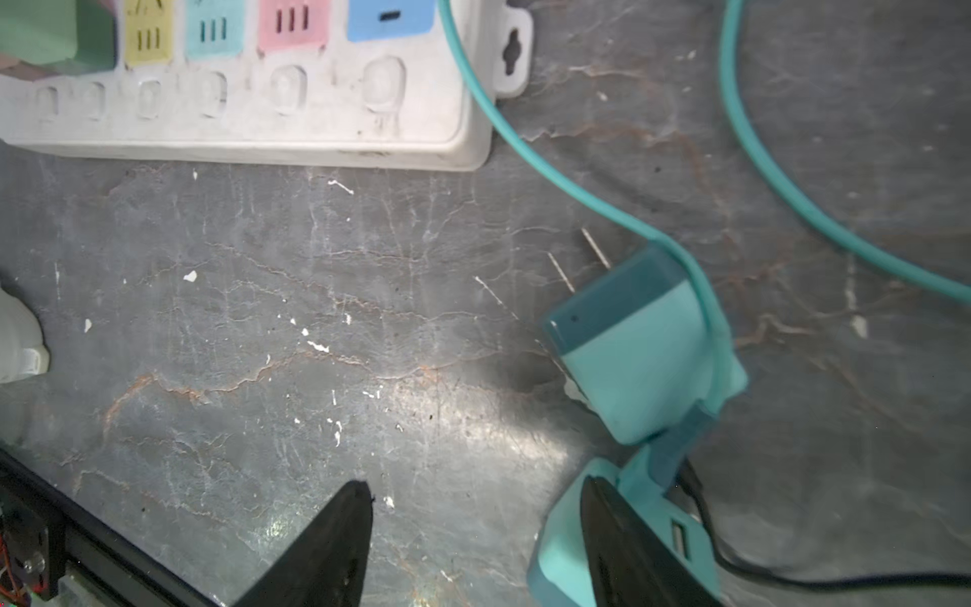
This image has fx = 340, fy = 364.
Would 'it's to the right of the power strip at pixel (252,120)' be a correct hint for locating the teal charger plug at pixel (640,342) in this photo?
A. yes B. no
A. yes
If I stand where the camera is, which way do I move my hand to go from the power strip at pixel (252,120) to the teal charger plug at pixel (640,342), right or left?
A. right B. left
A. right
